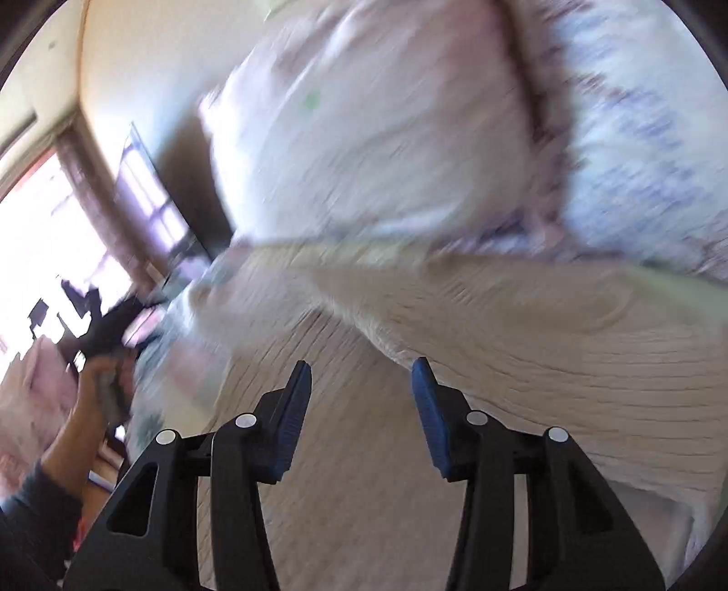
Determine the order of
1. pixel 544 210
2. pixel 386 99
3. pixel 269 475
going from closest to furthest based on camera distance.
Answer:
pixel 269 475
pixel 386 99
pixel 544 210

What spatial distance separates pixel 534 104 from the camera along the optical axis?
0.18 metres

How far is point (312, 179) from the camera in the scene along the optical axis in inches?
11.72

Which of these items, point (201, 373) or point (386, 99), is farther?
point (201, 373)

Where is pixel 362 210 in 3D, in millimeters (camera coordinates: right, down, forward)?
(0, -98, 308)

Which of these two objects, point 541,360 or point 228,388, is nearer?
point 541,360

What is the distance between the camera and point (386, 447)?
0.550 ft

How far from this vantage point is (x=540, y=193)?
223 millimetres

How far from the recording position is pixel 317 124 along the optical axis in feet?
0.79

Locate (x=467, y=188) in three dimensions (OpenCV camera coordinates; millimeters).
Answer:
(96, -98, 229)

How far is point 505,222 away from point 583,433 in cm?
21.1

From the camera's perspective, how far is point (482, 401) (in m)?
0.17

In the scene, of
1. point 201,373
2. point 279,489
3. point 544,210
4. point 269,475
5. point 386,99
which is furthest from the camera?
point 201,373

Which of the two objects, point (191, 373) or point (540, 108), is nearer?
point (540, 108)

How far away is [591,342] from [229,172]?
0.49m

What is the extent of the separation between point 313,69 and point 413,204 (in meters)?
0.17

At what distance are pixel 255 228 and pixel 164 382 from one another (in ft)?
0.97

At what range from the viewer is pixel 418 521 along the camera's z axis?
0.12m

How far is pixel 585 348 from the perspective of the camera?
15.7 centimetres

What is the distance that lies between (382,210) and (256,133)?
18.8 cm

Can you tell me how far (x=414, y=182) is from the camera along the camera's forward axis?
24.8 cm

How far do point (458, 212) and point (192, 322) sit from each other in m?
0.41

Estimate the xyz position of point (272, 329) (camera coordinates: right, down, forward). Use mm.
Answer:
(-99, 36, 293)
